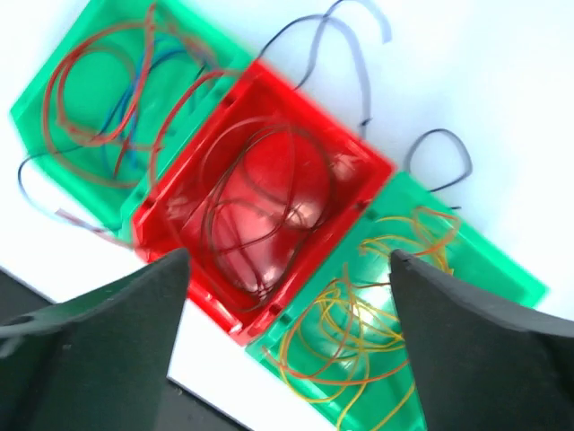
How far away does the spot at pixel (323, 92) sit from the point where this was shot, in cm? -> 30.9 centimetres.
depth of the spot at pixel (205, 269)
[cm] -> 29.9 centimetres.
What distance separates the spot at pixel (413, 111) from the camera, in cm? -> 30.2 centimetres.
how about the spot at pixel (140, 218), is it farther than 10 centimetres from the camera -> Yes.
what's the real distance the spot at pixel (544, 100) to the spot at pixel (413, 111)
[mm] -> 108 millimetres.
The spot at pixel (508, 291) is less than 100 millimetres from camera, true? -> No.
